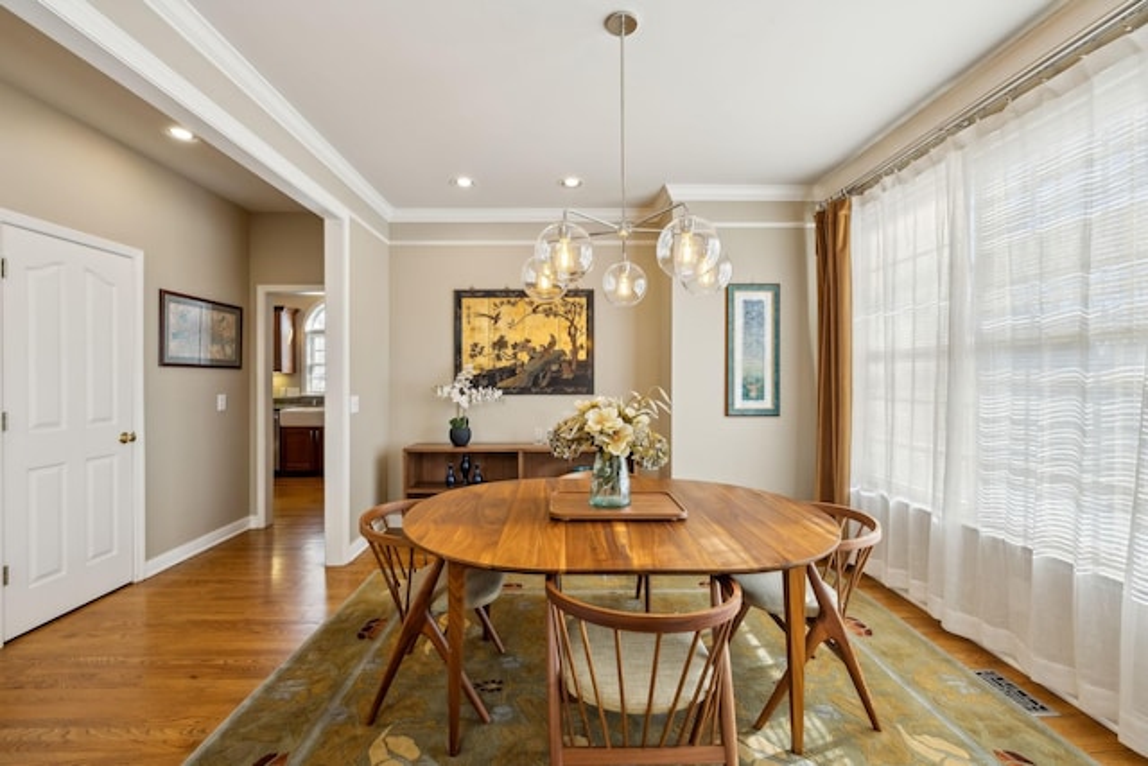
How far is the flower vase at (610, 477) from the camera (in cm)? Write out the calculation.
Edge pixels: (610, 453), (610, 508)
Actual size ≈ 22.0 cm
Apparent size = 508 - 453 = 55 px
Focal length ≈ 510 px
Distance from the camera = focal length · actual size / apparent size = 510 · 22.0 / 55 = 204.0 cm
